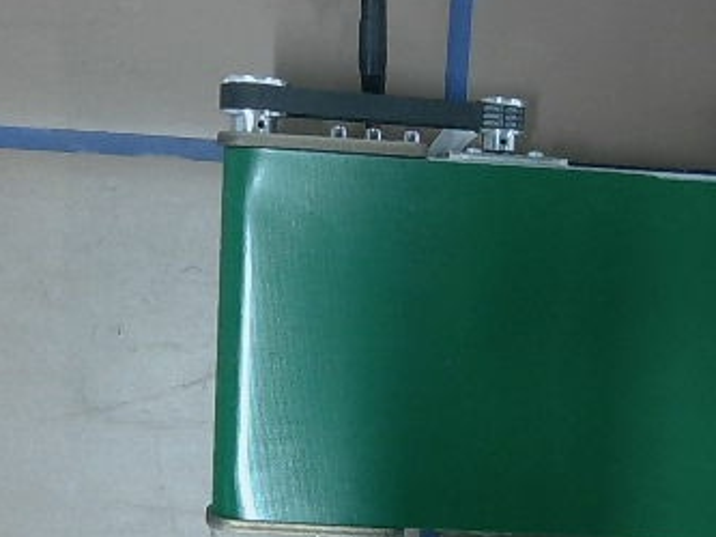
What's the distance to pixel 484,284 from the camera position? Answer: 0.393m
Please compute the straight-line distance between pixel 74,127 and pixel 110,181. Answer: 0.028m
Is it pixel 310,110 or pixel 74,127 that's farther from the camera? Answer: pixel 74,127
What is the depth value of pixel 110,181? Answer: 0.466m
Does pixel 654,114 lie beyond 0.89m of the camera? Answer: no
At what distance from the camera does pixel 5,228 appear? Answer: 0.469m
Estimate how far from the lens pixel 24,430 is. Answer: 0.477m
